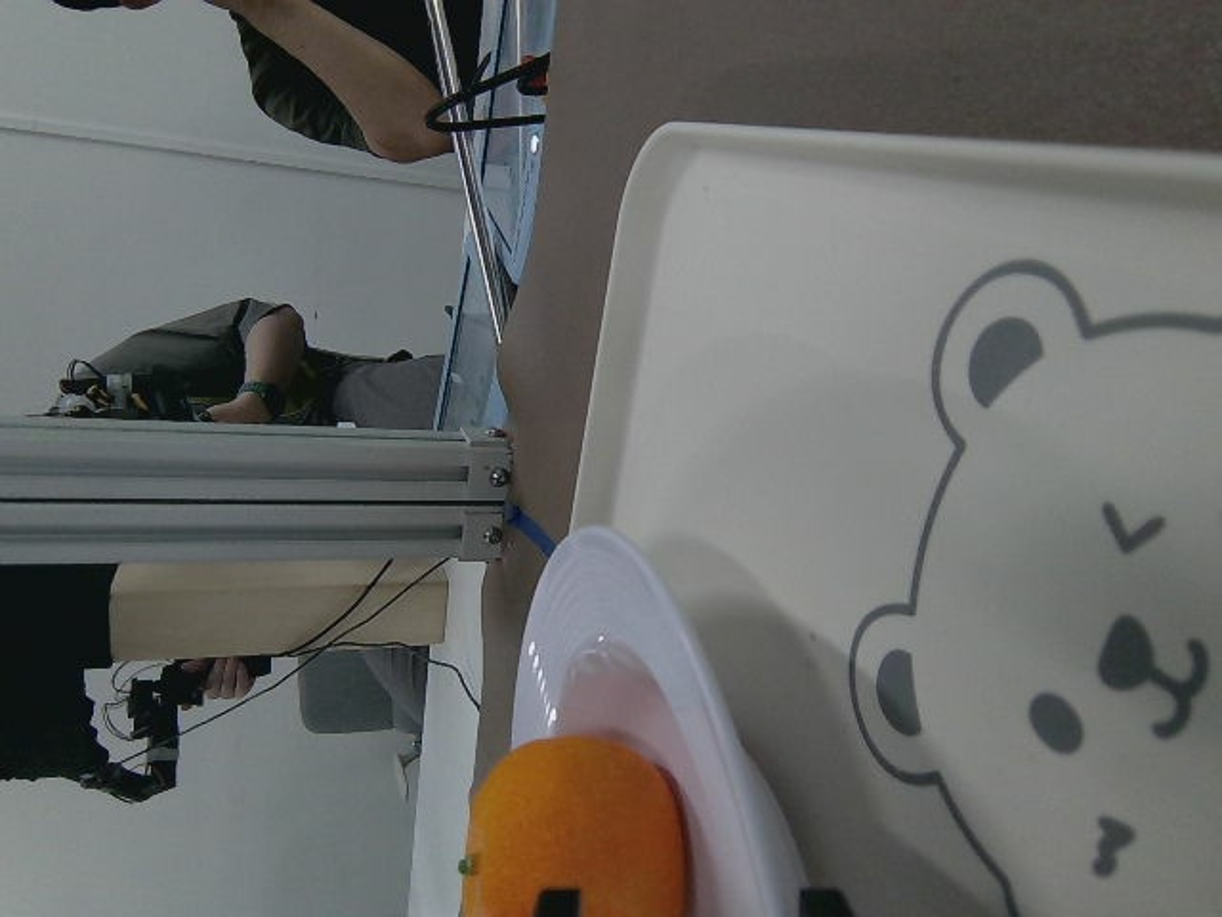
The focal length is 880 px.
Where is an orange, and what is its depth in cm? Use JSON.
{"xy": [575, 812], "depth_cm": 19.7}
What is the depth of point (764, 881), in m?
0.171
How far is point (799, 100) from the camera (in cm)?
22.4
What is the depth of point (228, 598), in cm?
103.7
